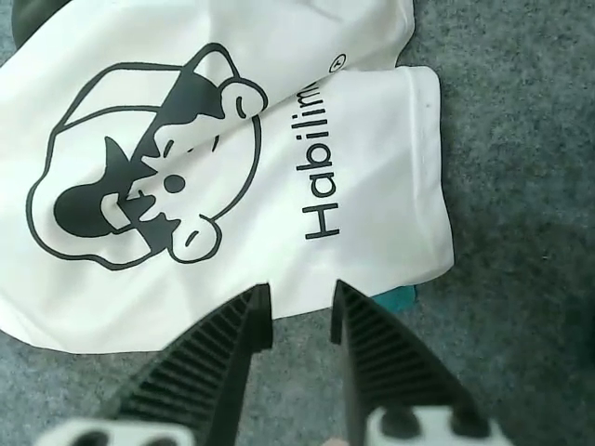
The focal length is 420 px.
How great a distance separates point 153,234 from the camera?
0.22 meters

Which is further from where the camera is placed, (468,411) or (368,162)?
(368,162)

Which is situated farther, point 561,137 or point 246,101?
point 561,137

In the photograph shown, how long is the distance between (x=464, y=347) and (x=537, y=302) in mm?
50

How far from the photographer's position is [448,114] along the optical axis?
0.890 ft

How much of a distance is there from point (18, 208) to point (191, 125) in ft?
0.31

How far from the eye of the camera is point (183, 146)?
0.20 metres

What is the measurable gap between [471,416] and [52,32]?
0.738ft

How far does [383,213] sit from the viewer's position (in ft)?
0.72

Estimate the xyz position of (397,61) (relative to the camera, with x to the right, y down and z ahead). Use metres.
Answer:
(0.068, -0.109, 0.282)

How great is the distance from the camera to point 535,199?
255 millimetres

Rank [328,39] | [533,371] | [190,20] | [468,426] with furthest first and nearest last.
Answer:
[533,371] > [328,39] > [190,20] > [468,426]

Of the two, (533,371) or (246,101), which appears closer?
(246,101)

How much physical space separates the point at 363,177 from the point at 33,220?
0.16 m

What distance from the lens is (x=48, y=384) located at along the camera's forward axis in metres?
0.28

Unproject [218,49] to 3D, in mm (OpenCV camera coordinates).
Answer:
(-35, -79, 191)

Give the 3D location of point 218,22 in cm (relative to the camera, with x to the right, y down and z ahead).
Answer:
(-3.5, -9.0, 18.9)

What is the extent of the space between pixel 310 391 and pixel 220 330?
0.17 metres

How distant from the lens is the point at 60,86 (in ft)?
0.65

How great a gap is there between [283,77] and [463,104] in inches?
5.16

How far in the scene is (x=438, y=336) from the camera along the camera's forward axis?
0.822 feet

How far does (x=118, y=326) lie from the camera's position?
0.23 m

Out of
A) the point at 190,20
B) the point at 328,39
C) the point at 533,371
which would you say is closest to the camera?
the point at 190,20
